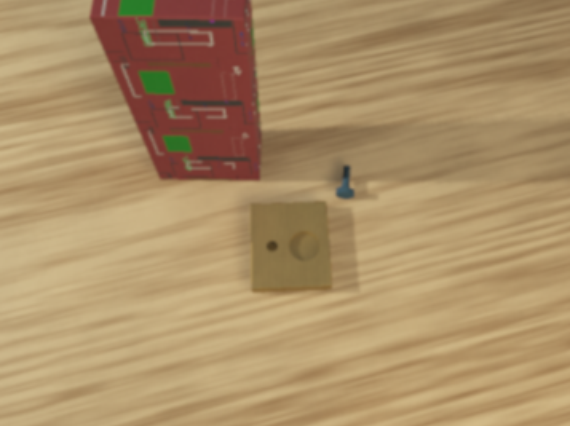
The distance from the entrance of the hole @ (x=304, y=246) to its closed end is 0.4 centimetres.
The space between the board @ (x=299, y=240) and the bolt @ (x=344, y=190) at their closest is 1.0 centimetres.
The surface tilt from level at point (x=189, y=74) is 90 deg.
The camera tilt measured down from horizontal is 70 deg.
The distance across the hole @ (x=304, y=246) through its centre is 2.2 centimetres.
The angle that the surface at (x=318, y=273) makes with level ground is 0 deg.
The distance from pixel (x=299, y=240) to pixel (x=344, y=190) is 5.0 centimetres.
